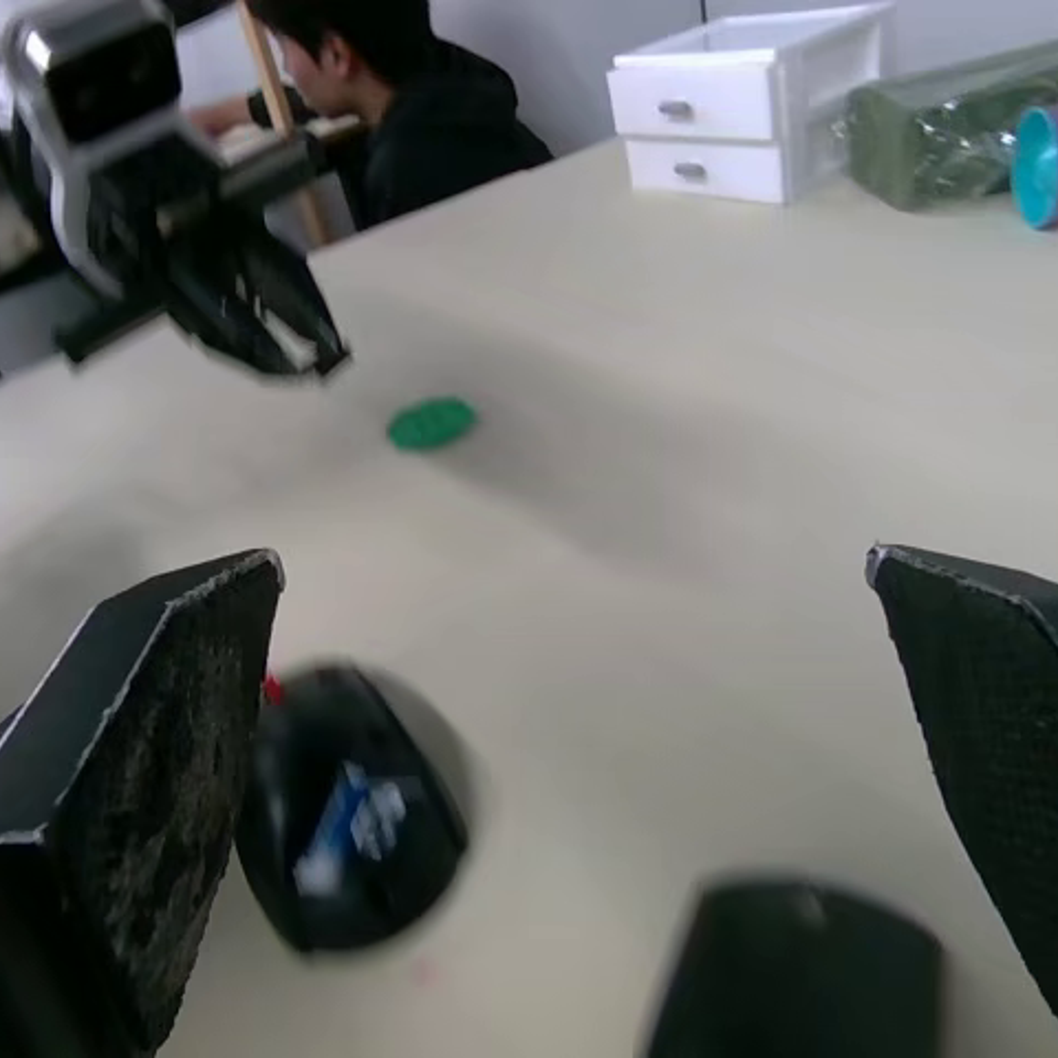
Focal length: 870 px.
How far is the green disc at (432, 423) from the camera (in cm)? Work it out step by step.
Real size ~ 4.8 cm
Edges: (388, 435), (475, 413)
Apparent size = sqrt((475 - 388)**2 + (435 - 413)**2) = 90 px
Distance = focal length * real size / apparent size = 870 * 4.8 / 90 = 46.4 cm
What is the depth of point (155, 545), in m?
0.422
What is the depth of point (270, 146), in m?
0.300
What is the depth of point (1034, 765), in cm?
7.1
